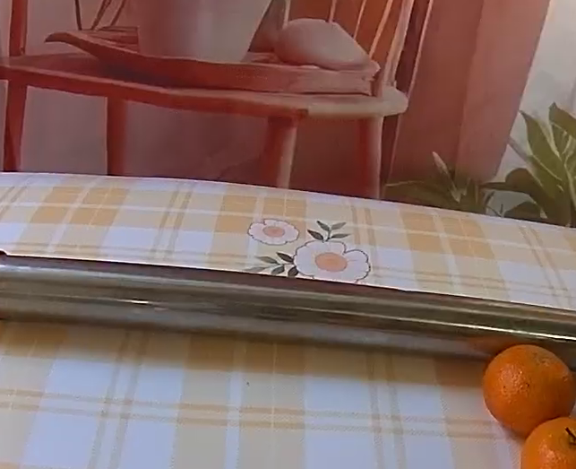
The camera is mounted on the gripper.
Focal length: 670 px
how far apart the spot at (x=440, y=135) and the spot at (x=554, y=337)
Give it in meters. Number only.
0.448

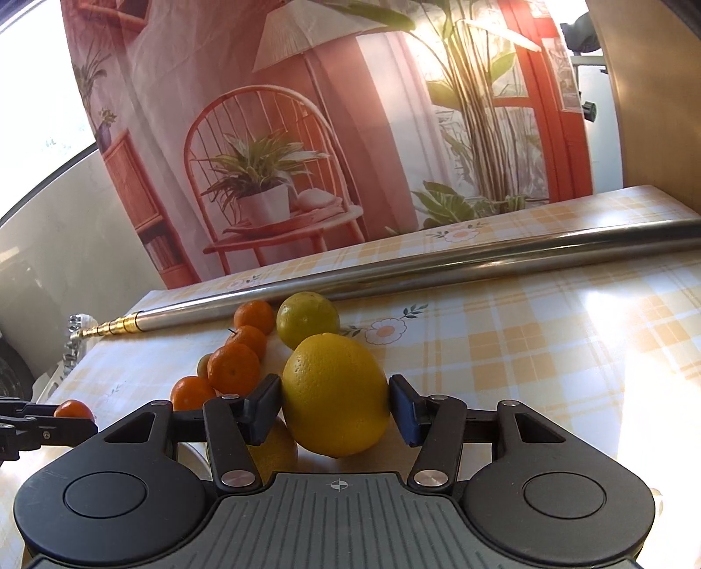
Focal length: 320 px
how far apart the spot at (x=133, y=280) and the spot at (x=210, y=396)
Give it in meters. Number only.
1.226

